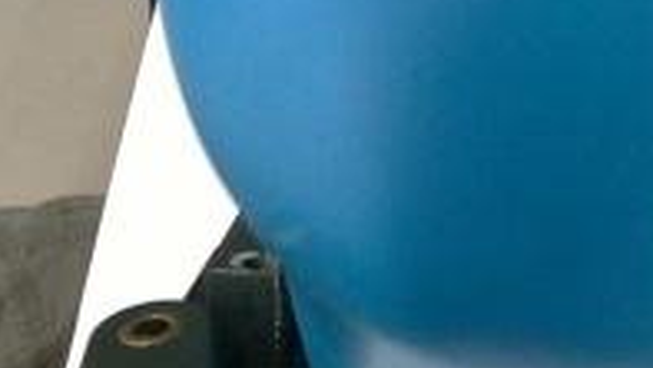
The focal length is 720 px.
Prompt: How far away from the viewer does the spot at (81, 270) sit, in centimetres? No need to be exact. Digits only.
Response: 44

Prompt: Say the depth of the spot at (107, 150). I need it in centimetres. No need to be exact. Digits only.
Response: 114

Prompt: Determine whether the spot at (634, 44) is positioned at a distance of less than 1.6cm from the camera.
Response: no

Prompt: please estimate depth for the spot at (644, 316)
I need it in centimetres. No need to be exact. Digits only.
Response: 5

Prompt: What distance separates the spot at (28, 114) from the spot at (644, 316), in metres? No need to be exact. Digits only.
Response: 1.25

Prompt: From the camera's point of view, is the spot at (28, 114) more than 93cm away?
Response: yes

